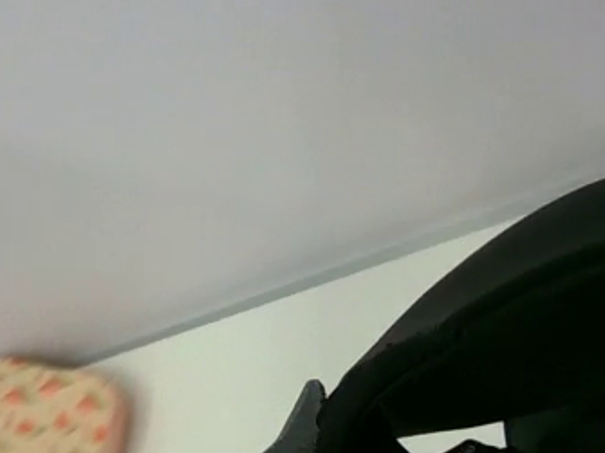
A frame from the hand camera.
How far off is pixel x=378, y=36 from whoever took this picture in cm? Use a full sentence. The camera is separated from pixel x=378, y=36 by 50.3 cm.
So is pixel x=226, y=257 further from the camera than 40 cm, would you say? Yes.
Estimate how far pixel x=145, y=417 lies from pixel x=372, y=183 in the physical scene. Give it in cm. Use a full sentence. The vector from pixel x=372, y=183 to pixel x=145, y=417 has a length of 37.3 cm.
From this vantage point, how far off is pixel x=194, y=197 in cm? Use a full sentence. The camera sees pixel x=194, y=197 at a depth of 64.4 cm.
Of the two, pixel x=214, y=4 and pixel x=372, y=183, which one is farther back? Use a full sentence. Of pixel x=214, y=4 and pixel x=372, y=183, the one farther from the camera is pixel x=372, y=183.
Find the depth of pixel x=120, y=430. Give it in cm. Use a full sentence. The estimated depth of pixel x=120, y=430 from the camera is 75.1 cm.
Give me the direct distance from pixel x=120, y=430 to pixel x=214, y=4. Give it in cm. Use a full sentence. A straight line from pixel x=120, y=430 to pixel x=214, y=4 would be 47.1 cm long.
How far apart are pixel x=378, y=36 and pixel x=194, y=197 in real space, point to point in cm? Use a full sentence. Going straight from pixel x=378, y=36 to pixel x=194, y=197 covers 23.1 cm.
